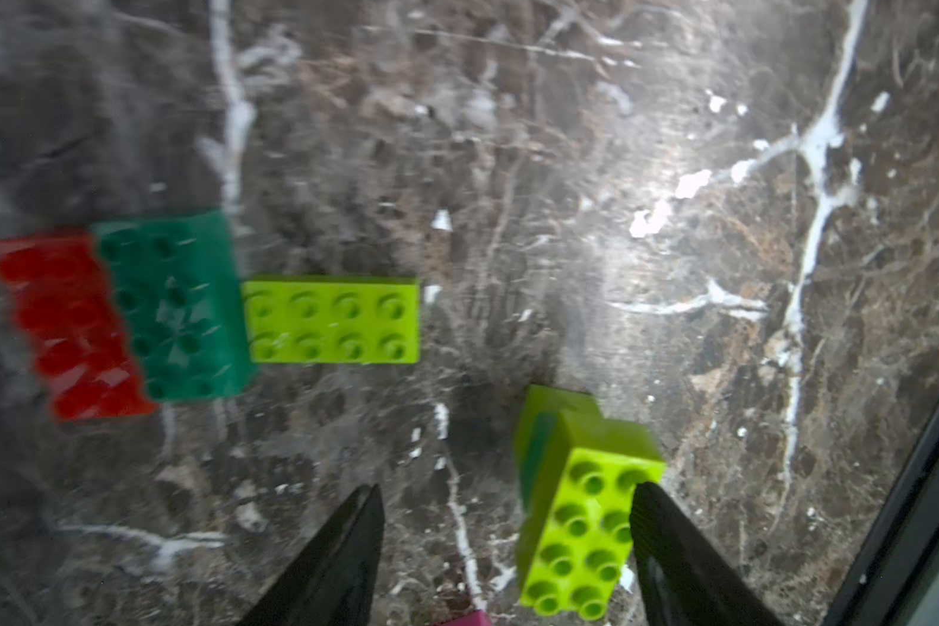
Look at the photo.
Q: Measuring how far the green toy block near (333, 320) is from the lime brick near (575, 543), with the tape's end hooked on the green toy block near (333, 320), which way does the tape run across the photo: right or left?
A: right
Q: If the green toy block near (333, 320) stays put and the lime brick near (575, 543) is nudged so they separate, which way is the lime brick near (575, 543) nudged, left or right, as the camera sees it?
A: right
